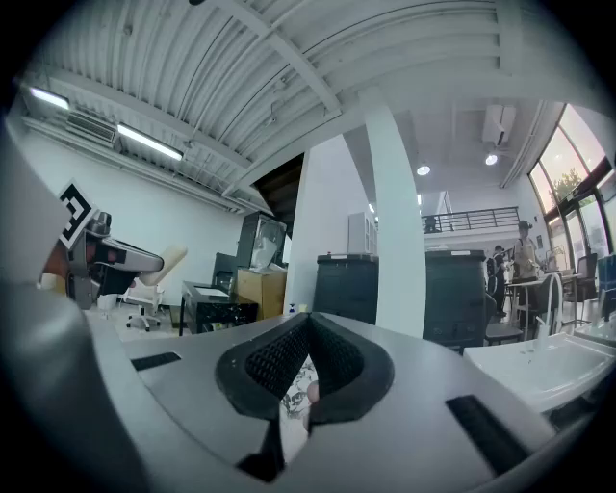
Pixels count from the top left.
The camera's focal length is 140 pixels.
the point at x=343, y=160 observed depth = 2.5 meters
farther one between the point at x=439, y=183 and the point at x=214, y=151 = the point at x=439, y=183
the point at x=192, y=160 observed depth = 2.2 meters
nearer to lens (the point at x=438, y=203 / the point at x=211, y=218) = the point at x=211, y=218
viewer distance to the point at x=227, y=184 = 3.1 meters
